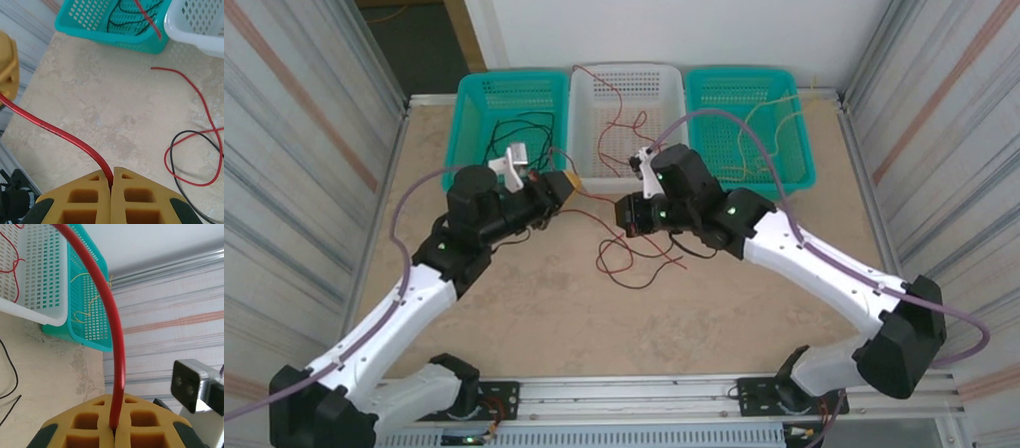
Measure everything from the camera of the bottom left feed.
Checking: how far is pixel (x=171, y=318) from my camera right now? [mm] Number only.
781
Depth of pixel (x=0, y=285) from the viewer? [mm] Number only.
353
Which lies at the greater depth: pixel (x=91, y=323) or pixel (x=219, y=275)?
pixel (x=219, y=275)
